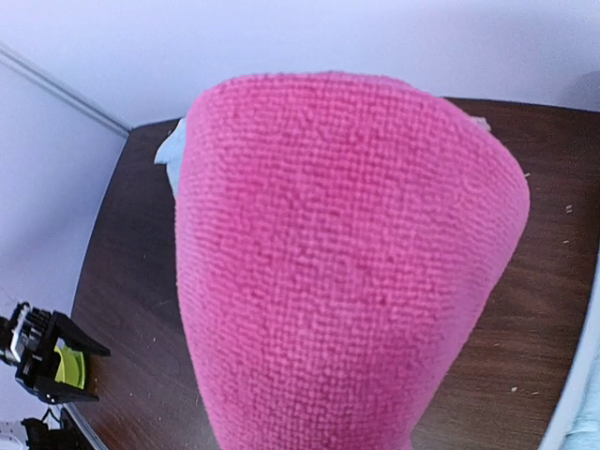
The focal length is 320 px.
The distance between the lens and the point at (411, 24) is 26 centimeters.
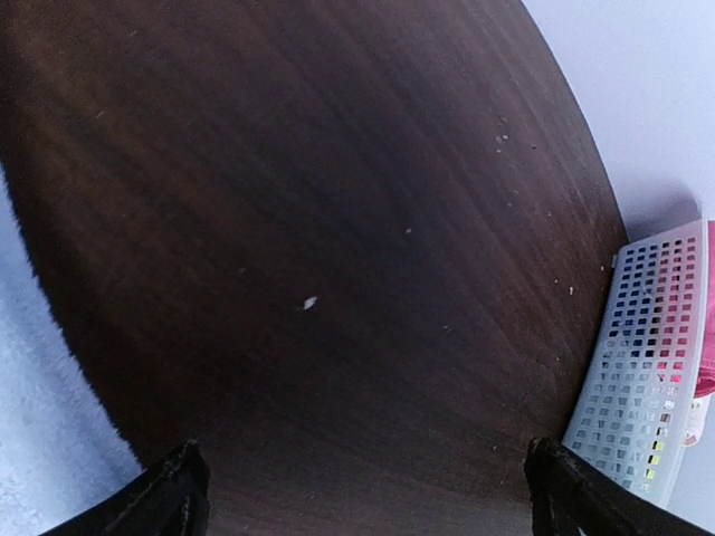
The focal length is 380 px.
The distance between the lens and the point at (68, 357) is 8 centimeters.
